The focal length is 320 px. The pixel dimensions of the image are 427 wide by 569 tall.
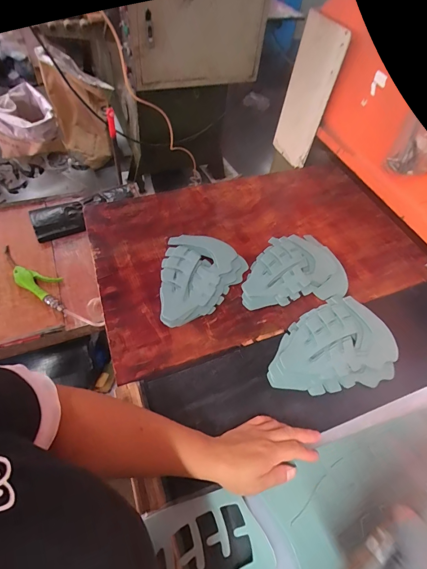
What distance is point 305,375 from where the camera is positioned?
0.496 meters

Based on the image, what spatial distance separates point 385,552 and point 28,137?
2.252 metres

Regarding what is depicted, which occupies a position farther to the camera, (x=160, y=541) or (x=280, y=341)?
(x=280, y=341)

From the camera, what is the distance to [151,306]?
568 mm

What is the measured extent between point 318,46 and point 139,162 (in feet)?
4.622

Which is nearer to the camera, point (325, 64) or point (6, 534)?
point (6, 534)

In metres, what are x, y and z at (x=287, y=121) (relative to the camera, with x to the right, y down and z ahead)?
(0.209, -0.461, 0.890)

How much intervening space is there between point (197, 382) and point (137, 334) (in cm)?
13.2

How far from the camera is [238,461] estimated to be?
380mm

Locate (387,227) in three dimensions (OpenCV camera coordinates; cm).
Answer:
(39.4, -12.9, 72.3)

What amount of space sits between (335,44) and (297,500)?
0.827 m

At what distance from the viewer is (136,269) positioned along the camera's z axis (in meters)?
0.617

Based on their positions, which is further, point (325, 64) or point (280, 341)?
point (325, 64)

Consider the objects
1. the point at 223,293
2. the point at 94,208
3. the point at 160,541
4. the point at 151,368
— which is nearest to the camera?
the point at 160,541

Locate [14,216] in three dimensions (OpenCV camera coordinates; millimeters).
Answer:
(-592, -202, 943)

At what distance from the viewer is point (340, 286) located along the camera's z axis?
23.79 inches

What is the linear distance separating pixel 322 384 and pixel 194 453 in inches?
8.88

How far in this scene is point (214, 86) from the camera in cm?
144.9

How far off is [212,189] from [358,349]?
0.466 m

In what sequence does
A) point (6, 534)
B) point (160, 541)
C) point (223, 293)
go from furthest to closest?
point (223, 293) > point (160, 541) > point (6, 534)

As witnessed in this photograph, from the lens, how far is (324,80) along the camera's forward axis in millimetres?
723

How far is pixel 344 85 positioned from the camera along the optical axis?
70.0cm

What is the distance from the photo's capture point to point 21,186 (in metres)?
1.696
